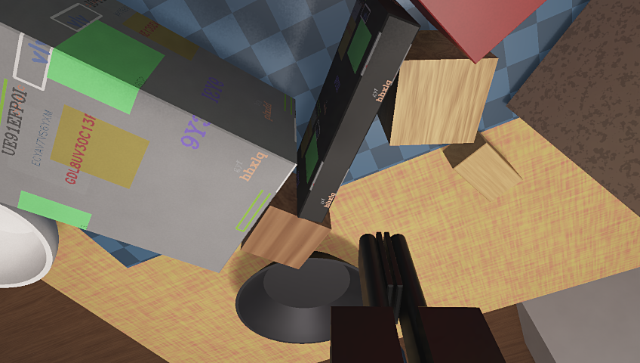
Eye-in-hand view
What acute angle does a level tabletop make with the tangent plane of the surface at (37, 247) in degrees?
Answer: 56 deg.
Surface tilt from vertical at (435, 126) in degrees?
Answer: 90 deg.
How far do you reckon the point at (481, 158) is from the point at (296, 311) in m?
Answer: 0.236 m.
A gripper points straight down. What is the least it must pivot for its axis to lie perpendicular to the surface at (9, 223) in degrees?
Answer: 0 deg.
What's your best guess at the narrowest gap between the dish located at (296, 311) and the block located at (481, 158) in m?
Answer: 0.111 m.
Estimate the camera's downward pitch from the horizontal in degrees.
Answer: 52 deg.
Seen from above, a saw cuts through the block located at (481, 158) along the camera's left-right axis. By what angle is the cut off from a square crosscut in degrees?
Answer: 43 deg.
